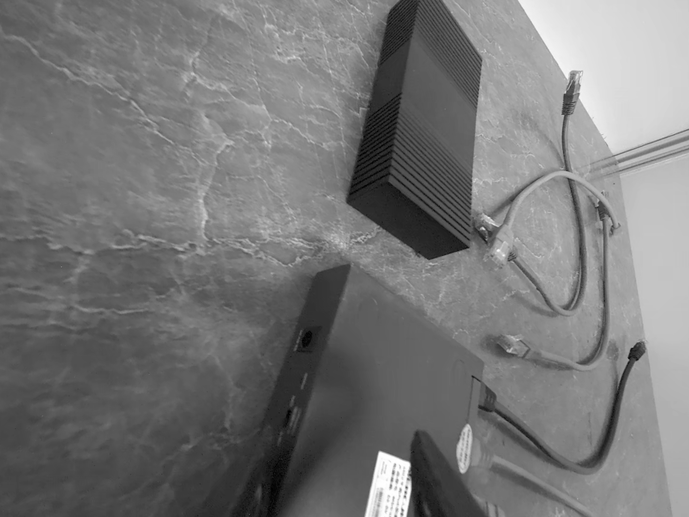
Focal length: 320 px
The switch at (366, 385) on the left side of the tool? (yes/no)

No

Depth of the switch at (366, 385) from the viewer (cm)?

11.6 centimeters

